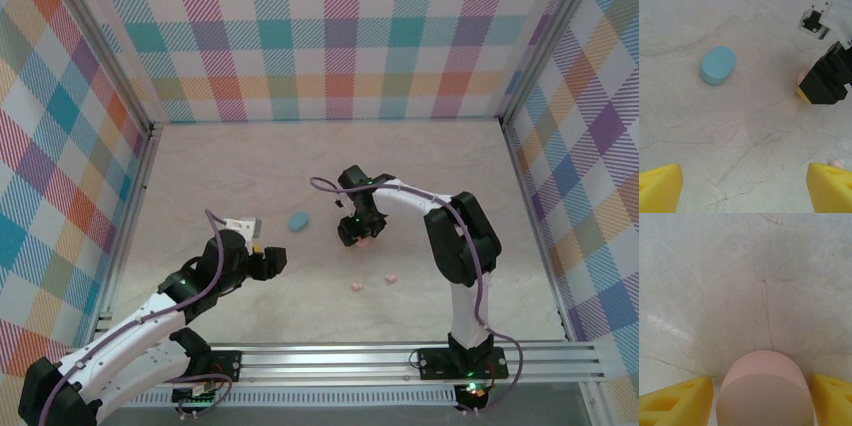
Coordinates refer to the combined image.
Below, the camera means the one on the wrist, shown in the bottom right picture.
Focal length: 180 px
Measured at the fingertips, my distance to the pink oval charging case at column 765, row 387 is 2.9 cm.
